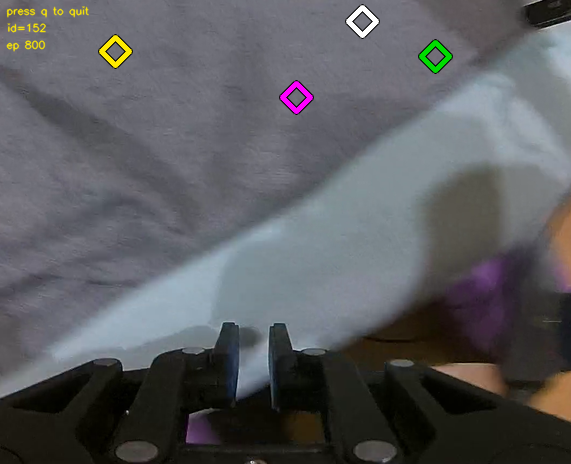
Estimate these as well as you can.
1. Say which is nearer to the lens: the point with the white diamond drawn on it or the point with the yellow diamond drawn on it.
the point with the yellow diamond drawn on it
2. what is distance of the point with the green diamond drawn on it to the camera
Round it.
around 0.24 m
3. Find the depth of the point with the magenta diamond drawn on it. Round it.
around 0.21 m
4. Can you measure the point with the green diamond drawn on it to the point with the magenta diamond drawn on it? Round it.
around 0.11 m
